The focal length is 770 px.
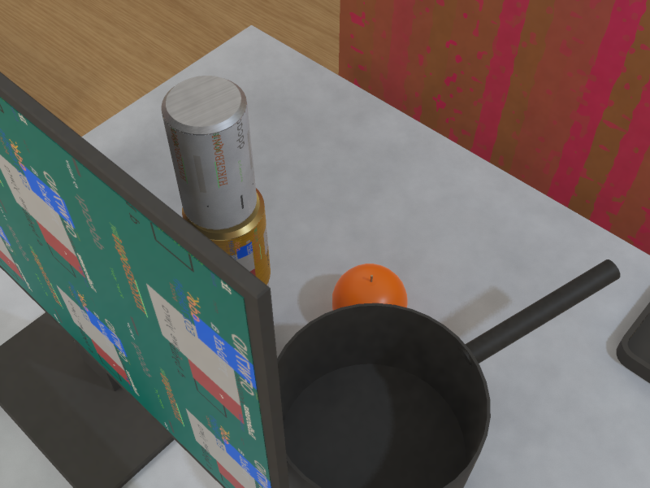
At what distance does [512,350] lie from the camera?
85.4 cm

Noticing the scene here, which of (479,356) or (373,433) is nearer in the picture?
(479,356)

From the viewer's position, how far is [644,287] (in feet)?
2.969

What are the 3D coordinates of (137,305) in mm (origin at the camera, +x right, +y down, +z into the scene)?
(-116, 38, 480)

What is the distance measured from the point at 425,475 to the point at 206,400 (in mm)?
338

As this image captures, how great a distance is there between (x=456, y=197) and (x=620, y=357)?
0.281m

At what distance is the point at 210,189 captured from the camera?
0.628 meters

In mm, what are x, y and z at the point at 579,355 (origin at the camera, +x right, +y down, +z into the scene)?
(280, 123, 849)

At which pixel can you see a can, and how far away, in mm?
[211, 150], 594 mm

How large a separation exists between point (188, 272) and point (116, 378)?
361mm

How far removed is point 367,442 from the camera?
2.571 feet

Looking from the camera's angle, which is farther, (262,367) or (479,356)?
(479,356)

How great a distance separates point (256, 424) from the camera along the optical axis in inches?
17.77

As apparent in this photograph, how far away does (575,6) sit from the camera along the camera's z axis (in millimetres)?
1061

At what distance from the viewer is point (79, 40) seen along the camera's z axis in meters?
2.289

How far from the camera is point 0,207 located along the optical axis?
600mm

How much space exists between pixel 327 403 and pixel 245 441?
1.056 feet

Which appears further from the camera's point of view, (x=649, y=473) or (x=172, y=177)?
(x=172, y=177)
